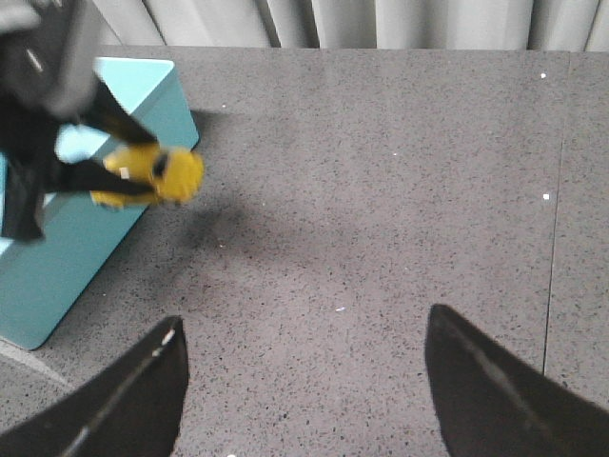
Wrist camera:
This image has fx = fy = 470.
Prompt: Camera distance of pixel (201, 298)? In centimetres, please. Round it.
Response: That's 43cm.

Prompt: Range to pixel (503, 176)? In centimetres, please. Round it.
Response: Depth: 45cm.

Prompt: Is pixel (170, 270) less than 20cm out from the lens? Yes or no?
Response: no

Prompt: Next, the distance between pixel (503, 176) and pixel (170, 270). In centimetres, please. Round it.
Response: That's roughly 33cm.

